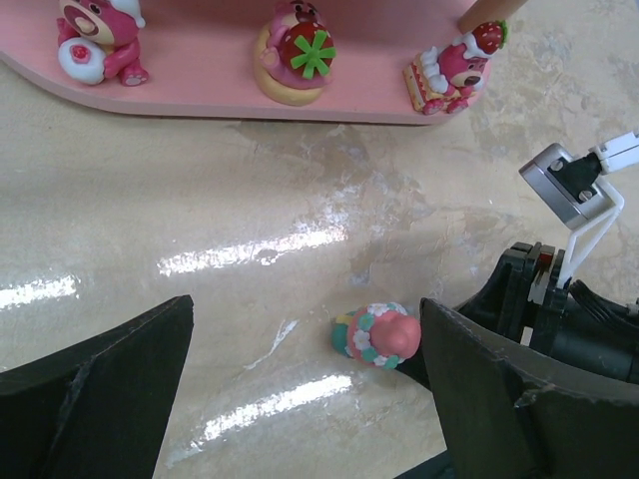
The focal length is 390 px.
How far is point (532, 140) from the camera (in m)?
0.402
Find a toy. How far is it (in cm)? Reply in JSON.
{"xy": [98, 45], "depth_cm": 20.0}
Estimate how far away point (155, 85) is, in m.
0.234
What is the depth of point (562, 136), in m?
0.423
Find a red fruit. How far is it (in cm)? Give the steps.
Position in the image: (307, 49)
Edge pixels: (282, 39), (332, 59)
Span in pixels = sqrt((332 - 282)^2 + (59 - 39)^2) = 54 px
Physical span ≈ 3.1 cm
Depth = focal length * physical span / span in pixels = 390 * 3.1 / 54 = 22.4 cm
